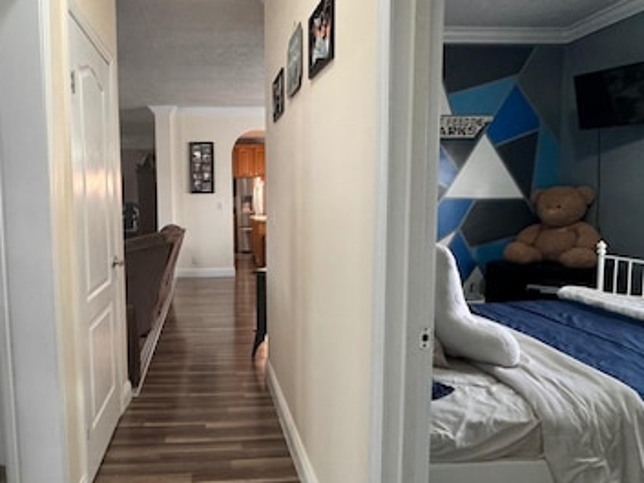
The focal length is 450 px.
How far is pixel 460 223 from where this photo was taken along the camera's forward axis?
14.5 feet

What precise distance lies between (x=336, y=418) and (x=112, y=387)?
1.36 m

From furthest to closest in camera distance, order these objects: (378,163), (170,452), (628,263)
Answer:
(628,263)
(170,452)
(378,163)

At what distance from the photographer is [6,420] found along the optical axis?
1346 mm

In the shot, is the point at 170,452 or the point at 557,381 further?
the point at 170,452

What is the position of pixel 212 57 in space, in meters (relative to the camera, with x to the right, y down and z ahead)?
(-1.08, -1.75, 4.14)

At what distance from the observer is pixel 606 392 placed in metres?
1.62

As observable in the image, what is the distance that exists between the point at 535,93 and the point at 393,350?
4036mm

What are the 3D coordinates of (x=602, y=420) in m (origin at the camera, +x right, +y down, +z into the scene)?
(0.81, 0.54, 1.56)

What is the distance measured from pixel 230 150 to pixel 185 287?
7.08 ft

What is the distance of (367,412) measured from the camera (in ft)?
4.13

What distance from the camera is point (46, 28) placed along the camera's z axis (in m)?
1.32

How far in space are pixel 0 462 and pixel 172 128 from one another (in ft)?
18.1

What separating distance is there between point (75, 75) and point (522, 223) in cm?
400

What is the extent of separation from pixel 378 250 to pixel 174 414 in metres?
1.94

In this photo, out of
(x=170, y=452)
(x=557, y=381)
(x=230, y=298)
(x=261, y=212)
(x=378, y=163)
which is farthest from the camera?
(x=261, y=212)

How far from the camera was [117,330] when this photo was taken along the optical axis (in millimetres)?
2345

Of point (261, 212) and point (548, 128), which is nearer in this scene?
point (548, 128)

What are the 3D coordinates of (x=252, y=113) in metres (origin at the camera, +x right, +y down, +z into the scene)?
(-1.10, -1.89, 6.60)

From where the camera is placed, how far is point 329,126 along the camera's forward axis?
1.58m

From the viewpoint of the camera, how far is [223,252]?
6.76 m

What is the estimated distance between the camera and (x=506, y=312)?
275cm
